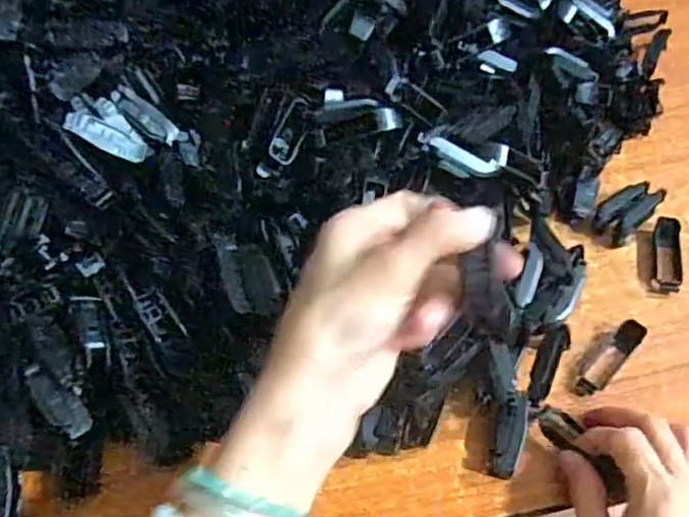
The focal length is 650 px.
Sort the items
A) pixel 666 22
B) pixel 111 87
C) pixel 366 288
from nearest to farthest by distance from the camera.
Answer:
pixel 366 288 < pixel 111 87 < pixel 666 22

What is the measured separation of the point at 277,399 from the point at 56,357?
0.574ft

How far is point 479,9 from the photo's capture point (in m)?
0.444

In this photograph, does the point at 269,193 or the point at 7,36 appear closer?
the point at 269,193

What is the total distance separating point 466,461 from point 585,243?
0.175m

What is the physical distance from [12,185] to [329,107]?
0.638 ft

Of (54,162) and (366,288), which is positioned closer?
(366,288)

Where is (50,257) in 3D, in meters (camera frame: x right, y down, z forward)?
(-0.167, 0.001, 0.394)

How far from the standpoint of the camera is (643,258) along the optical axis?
0.421 meters

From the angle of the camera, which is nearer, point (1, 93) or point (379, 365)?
point (379, 365)

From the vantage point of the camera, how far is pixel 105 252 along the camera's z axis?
395mm

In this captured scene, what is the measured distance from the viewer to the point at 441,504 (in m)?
0.341

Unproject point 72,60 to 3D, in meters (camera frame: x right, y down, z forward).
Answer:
(-0.173, -0.126, 0.453)

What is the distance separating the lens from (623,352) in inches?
15.02

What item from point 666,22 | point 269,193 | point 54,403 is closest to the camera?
point 54,403

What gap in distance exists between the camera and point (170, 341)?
370mm

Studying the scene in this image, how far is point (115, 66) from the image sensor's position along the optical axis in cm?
46.0

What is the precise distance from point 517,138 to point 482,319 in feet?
0.406

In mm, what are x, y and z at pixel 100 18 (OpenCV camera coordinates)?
(-164, -162, 479)

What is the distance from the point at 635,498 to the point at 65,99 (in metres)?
0.404

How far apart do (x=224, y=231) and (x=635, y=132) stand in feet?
1.028

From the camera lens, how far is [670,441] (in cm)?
30.8

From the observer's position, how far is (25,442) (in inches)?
14.23
